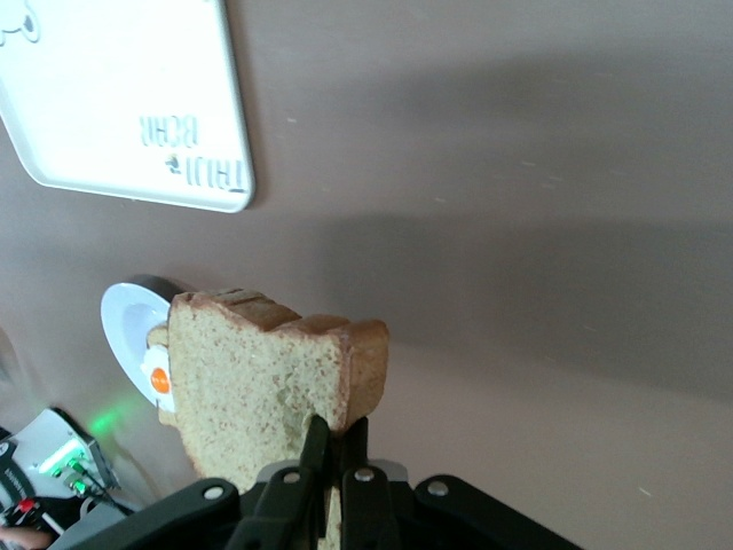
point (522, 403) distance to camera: 14 inches.
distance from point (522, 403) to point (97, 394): 30 inches.
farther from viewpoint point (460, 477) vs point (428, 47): Point (460, 477).
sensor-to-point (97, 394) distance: 31 inches.
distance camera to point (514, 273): 12 inches.
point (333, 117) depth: 13 inches.
